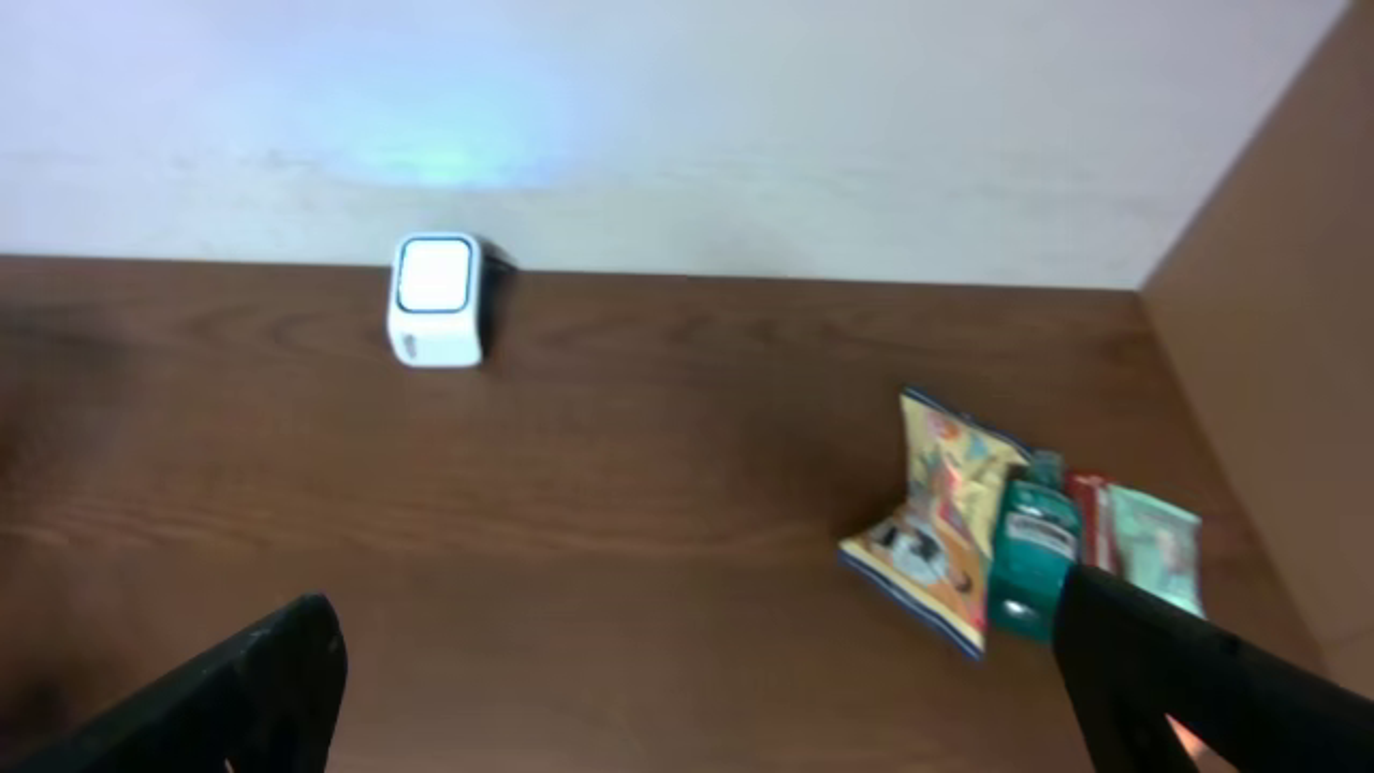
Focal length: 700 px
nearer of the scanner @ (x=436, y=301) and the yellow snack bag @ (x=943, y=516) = yellow snack bag
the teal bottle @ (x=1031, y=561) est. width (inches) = 2.9
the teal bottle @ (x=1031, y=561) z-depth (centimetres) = 60.6
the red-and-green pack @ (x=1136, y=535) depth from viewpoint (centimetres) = 62.6
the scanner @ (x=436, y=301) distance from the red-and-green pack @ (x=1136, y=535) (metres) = 0.700
